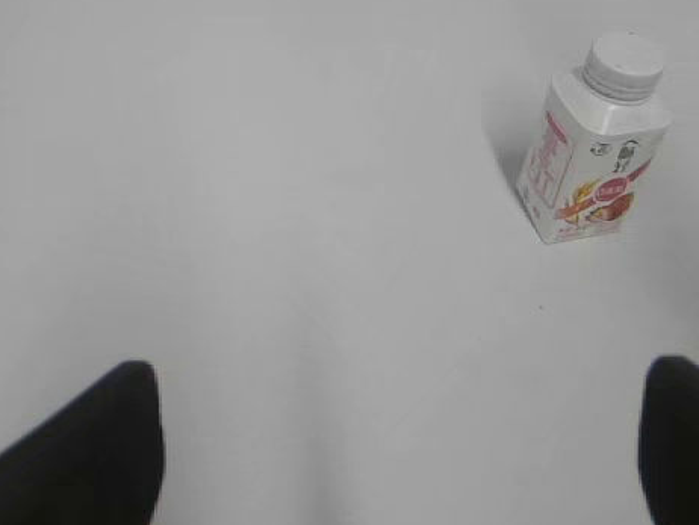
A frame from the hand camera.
(1) Should a person facing the camera turn left to look at the cap at pixel (621,67)?
Solution: yes
(2) Suppose the cap at pixel (621,67) gets bumped rightward in the photo. Does that move it toward the centre?
Solution: no
